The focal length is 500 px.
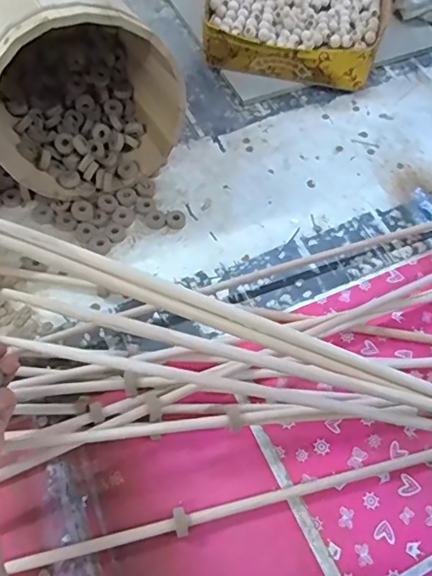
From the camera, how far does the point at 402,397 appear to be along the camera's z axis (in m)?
0.382

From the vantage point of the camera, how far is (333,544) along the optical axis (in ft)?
1.473

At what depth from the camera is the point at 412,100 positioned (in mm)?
798

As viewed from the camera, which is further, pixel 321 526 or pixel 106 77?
pixel 106 77

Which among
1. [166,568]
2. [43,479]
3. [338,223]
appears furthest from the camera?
[338,223]

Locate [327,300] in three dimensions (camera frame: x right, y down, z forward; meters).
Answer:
(0.136, 0.016, 0.596)

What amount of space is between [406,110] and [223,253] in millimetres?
402

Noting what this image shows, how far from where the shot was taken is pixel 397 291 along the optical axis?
0.591m

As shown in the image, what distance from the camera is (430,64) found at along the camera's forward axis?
2.754 ft

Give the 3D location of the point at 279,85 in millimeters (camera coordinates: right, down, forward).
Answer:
(102, -317, 795)

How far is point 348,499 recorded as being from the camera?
1.548 ft

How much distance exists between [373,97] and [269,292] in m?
0.405

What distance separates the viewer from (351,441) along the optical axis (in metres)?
0.506

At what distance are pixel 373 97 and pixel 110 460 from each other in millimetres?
662

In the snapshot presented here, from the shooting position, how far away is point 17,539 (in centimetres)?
44.7

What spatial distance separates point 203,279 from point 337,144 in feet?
1.009

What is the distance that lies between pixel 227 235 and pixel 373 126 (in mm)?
306

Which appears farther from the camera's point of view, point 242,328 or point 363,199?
point 363,199

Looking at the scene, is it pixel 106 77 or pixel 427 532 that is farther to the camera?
pixel 106 77

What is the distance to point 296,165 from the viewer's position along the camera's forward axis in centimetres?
71.7

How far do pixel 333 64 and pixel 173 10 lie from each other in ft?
1.061

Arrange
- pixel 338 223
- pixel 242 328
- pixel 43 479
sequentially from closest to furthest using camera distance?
1. pixel 242 328
2. pixel 43 479
3. pixel 338 223

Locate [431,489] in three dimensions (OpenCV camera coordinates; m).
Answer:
(0.216, 0.202, 0.476)
